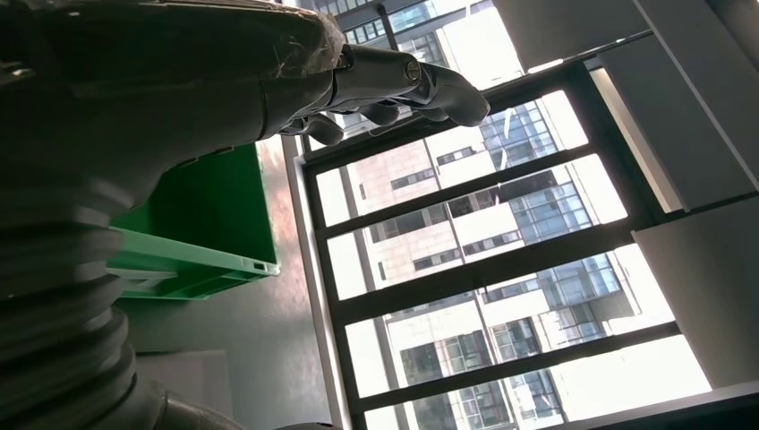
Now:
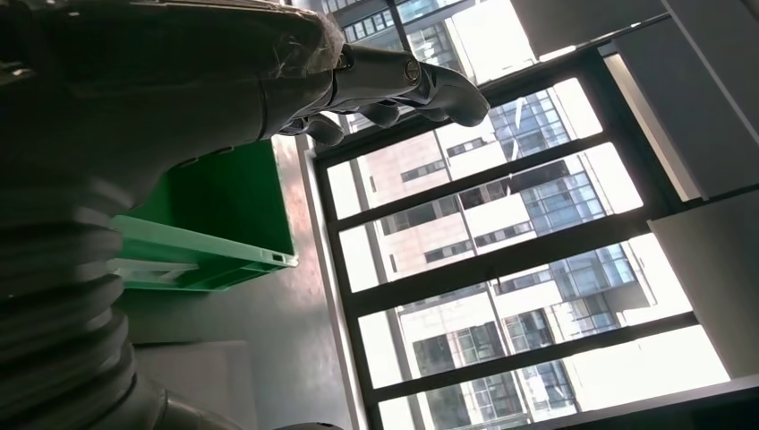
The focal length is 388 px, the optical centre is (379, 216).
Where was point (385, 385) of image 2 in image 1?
[371, 394]
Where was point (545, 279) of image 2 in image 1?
[533, 287]
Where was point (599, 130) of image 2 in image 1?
[585, 141]
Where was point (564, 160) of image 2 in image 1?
[551, 171]
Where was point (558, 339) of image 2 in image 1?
[545, 348]
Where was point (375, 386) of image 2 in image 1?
[361, 395]
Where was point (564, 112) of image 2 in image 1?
[552, 123]
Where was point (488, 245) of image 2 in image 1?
[476, 254]
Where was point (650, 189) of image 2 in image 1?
[634, 200]
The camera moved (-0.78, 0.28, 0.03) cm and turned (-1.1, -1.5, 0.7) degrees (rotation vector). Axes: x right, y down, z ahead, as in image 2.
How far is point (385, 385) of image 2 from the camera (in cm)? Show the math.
Same point in image 1: (371, 394)
Lens distortion: small
Corrected for the turn = (371, 394) rotated by (1.1, 1.5, -0.7) degrees = (383, 385)
Disparity in x = 383 - 385 = -2 px, too small to triangulate
Depth by eye ~ 259.5 cm
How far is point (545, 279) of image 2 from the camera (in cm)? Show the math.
Same point in image 1: (533, 287)
Lens distortion: small
Corrected for the turn = (533, 287) rotated by (1.1, 1.5, -0.7) degrees = (545, 278)
Disparity in y = 278 - 279 = -1 px, too small to triangulate
Depth by eye ~ 247.6 cm
